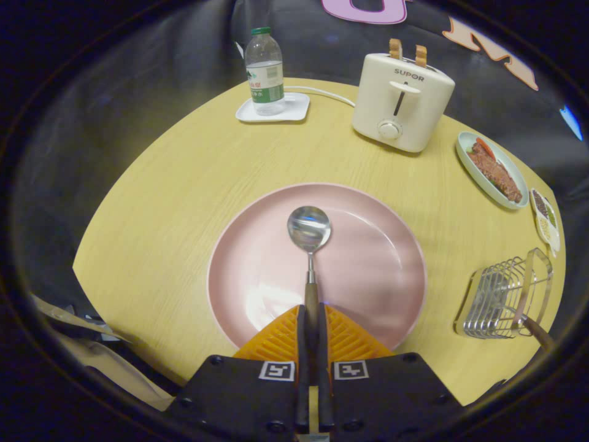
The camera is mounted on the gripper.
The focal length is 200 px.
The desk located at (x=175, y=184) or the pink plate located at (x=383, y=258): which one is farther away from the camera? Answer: desk
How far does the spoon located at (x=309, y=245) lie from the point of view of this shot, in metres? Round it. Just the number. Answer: 0.21
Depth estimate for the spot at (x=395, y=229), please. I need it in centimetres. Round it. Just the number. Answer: 20
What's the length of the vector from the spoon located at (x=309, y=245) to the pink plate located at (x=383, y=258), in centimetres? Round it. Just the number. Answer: 8
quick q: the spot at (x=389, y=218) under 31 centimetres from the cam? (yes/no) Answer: Yes.
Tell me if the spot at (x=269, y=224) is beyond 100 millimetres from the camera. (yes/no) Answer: Yes.
